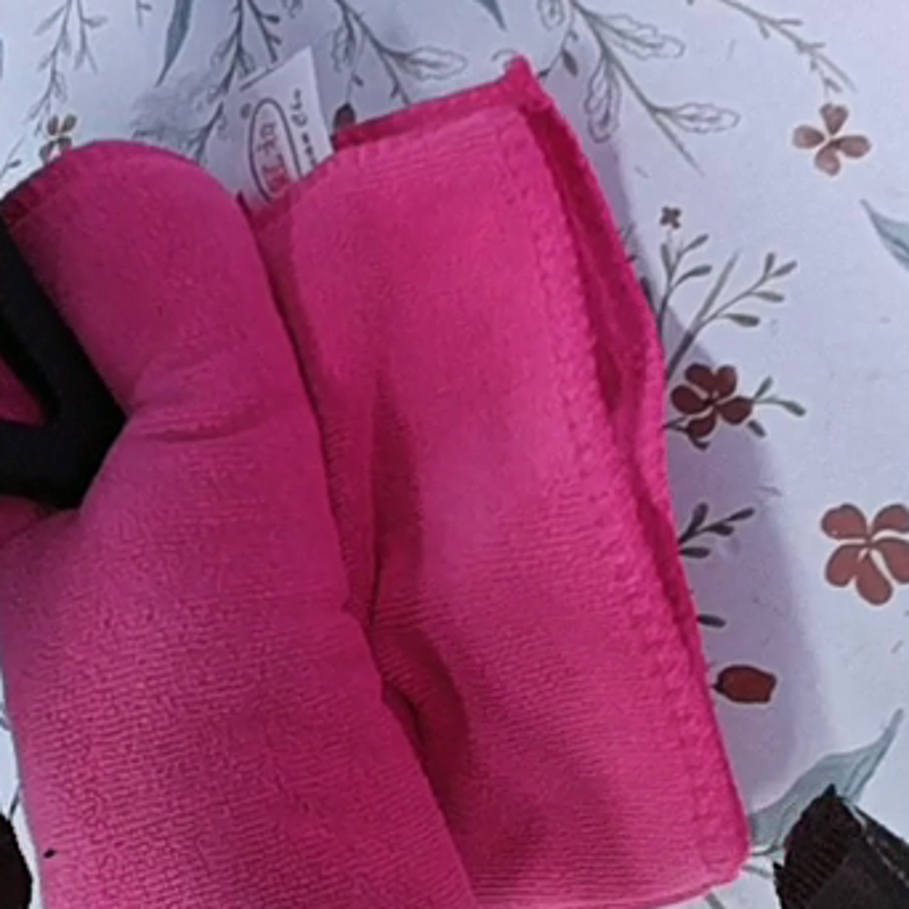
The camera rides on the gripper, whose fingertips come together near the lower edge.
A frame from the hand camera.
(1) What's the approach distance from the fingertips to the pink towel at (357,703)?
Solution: Roughly 0.034 metres.
